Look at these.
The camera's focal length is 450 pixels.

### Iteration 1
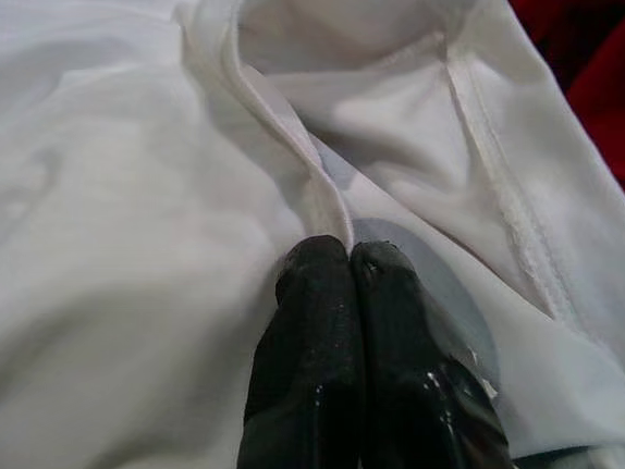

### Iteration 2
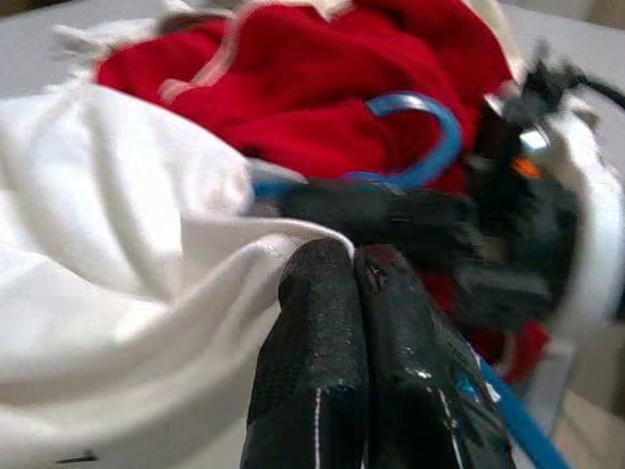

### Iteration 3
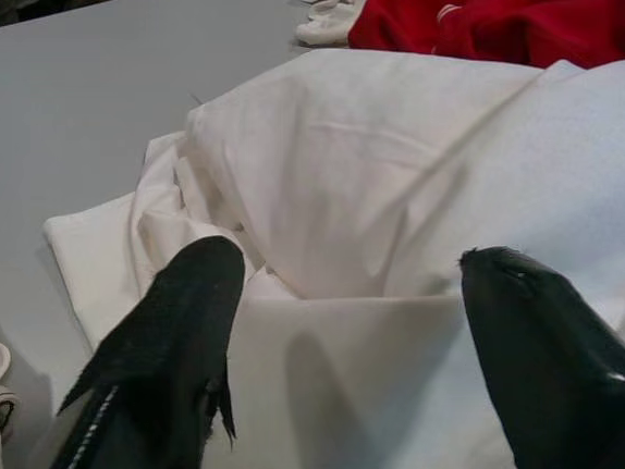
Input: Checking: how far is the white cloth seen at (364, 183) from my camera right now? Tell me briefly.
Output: It's about 0.185 m away.
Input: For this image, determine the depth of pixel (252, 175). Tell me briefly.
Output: I'd estimate 0.243 m.
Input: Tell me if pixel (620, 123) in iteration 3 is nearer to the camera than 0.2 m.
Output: Yes
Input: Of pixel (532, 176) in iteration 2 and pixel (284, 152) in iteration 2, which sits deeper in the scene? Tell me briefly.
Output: Probably pixel (284, 152) in iteration 2.
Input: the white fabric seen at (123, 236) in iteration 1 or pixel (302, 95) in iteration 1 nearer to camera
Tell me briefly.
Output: I'd say the white fabric seen at (123, 236) in iteration 1.
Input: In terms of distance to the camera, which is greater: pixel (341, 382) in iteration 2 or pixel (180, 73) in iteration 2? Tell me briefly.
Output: Pixel (180, 73) in iteration 2.
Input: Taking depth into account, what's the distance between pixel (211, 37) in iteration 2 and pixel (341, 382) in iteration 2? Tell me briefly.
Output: 0.301 m or so.
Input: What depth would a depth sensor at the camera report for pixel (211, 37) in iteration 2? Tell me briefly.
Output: The depth is 0.303 m.
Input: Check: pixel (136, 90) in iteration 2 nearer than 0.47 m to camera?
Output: Yes
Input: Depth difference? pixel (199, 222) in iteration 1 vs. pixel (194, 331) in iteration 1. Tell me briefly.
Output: Just about 0.021 m.
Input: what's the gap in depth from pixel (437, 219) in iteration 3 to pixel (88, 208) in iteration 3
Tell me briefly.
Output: I'd say 0.174 m.
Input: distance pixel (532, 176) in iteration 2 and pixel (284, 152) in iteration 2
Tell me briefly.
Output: About 0.115 m.
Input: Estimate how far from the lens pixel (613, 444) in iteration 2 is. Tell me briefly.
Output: 0.870 m, roughly.
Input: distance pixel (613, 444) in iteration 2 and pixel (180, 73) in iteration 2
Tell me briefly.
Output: Best guess: 1.032 m.
